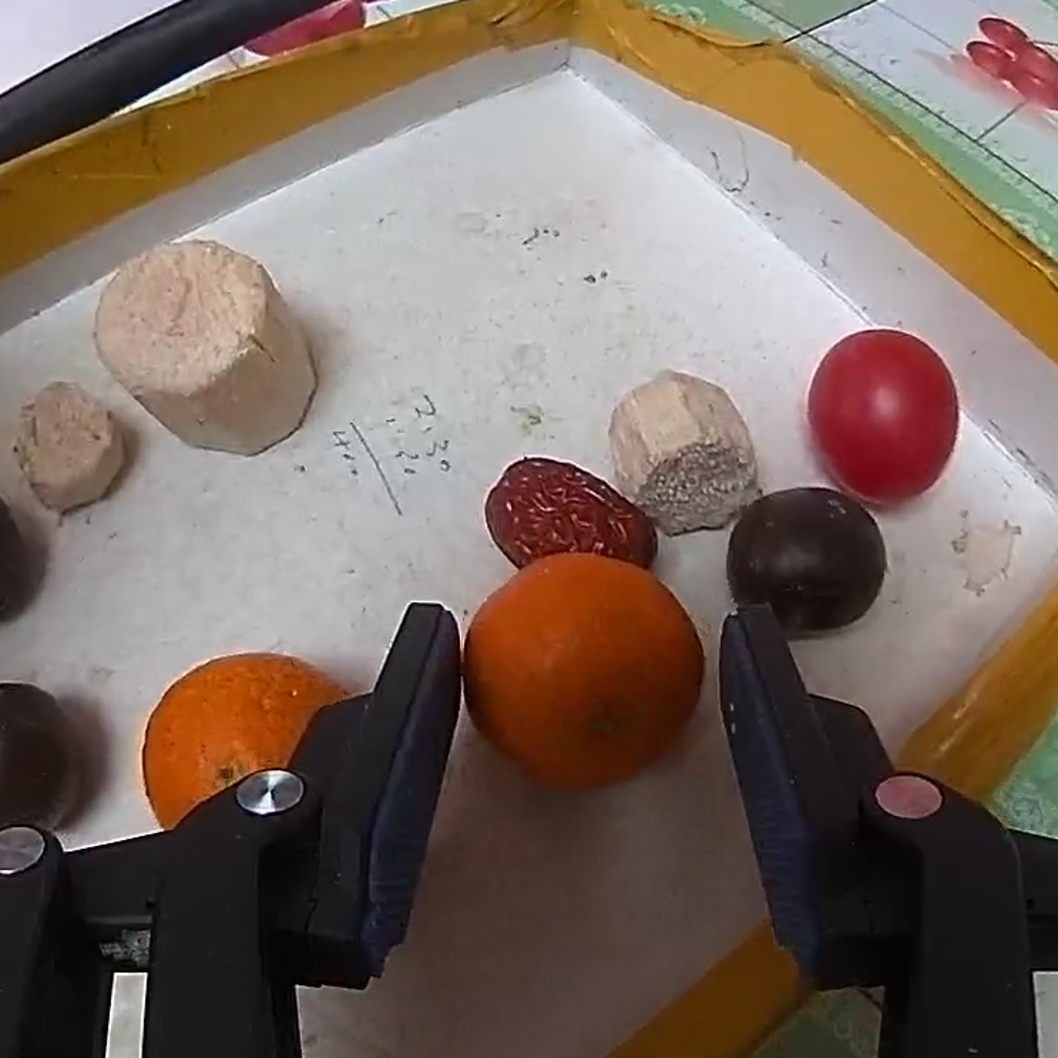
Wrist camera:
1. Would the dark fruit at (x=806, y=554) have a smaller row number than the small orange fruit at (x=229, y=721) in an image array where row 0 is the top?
yes
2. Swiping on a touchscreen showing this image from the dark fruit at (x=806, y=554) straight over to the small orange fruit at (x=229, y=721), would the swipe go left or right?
left
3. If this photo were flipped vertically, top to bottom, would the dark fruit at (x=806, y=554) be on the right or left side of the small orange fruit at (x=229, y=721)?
right
